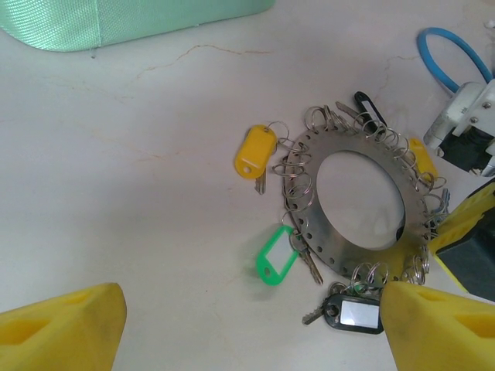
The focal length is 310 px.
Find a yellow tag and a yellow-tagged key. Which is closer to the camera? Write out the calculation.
Yellow tag: pixel (425, 164), depth ≈ 29.2 cm
Yellow-tagged key: pixel (260, 142), depth ≈ 22.4 cm
Comparison: 22.4 < 29.2
Answer: yellow-tagged key
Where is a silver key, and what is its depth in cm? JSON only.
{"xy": [260, 187], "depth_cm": 21.6}
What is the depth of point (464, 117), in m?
0.149
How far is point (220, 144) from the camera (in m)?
0.218
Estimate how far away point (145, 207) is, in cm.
18.1
